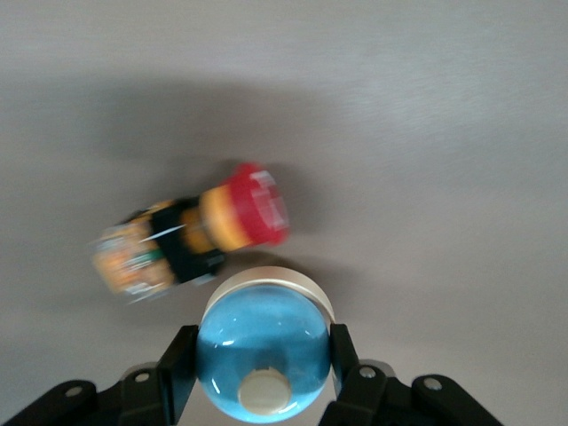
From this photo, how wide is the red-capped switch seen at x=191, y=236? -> about 0.038 m
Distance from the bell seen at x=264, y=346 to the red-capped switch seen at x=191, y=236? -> about 0.054 m
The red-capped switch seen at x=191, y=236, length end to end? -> about 0.104 m
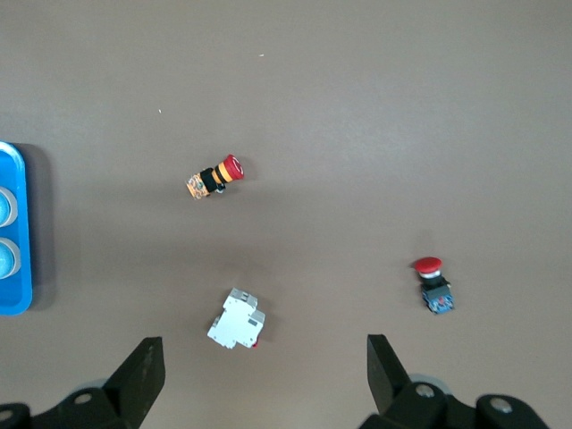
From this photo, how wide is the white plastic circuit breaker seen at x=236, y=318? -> about 0.065 m
